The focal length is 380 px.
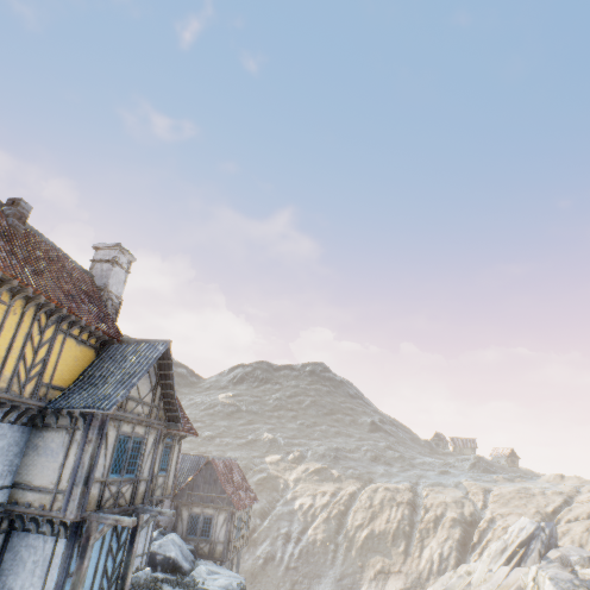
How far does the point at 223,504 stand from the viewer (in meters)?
24.8

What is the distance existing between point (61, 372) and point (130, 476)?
4.39 m

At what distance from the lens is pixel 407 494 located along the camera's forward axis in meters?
59.2

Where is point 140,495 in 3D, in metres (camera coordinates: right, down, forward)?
(-5.77, 7.51, 13.87)

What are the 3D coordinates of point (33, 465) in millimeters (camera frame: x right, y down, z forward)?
(-8070, 5289, 11415)

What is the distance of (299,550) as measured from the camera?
152ft

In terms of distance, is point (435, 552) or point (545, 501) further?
point (545, 501)

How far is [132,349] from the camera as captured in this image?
47.7 ft

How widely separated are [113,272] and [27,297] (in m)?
6.42

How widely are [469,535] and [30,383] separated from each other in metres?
55.8

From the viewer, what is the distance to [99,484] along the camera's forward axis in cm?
1168

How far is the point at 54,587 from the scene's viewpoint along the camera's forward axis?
10393 millimetres

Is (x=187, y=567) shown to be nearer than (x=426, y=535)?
Yes

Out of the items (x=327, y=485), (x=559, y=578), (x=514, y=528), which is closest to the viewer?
(x=559, y=578)

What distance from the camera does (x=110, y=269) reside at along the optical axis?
17.2m

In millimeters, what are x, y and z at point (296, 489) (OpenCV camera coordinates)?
(202, 32599, 62685)

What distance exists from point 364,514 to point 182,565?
4180 cm

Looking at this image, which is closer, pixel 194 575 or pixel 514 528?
pixel 194 575

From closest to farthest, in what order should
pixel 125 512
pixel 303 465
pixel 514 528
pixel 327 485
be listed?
1. pixel 125 512
2. pixel 514 528
3. pixel 327 485
4. pixel 303 465

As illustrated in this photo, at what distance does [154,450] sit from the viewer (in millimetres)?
14725

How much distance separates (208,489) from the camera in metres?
25.2

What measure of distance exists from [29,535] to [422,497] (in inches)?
2468

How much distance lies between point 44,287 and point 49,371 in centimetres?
273
